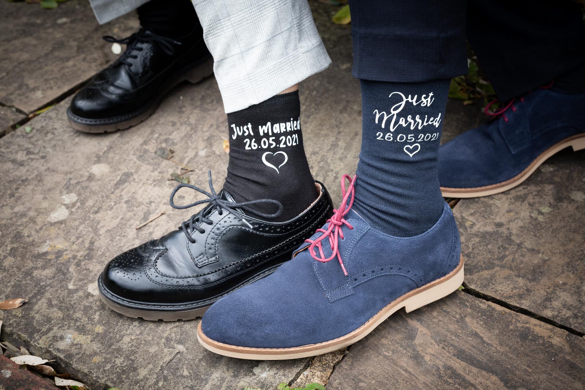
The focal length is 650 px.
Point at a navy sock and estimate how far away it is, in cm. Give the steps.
Location: (400, 155)
Endpoints: (396, 236), (404, 83)
Span in the image = √((404 - 396)² + (236 - 83)²) = 153 px
Real span ≈ 15.1 cm
Distance from the camera = focal length · real span / span in the image = 650 · 15.1 / 153 = 64.2 cm
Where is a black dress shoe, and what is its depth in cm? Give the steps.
Location: (204, 258)
Endpoints: (103, 300), (331, 205)
Span in the image = √((331 - 103)² + (300 - 205)²) = 247 px
Real span ≈ 26.1 cm
Distance from the camera = focal length · real span / span in the image = 650 · 26.1 / 247 = 68.7 cm
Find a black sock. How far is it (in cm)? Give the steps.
Location: (270, 156)
Endpoints: (262, 103), (279, 221)
Span in the image = √((279 - 262)² + (221 - 103)²) = 119 px
Real span ≈ 12.6 cm
Distance from the camera = focal length · real span / span in the image = 650 · 12.6 / 119 = 68.8 cm
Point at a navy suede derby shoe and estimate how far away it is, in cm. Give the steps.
Location: (335, 289)
Endpoints: (202, 343), (457, 240)
Span in the image = √((457 - 202)² + (343 - 240)²) = 275 px
Real span ≈ 27.5 cm
Distance from the camera = focal length · real span / span in the image = 650 · 27.5 / 275 = 65.0 cm
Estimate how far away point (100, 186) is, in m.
0.869
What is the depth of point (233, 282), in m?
0.700
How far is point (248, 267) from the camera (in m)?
0.699
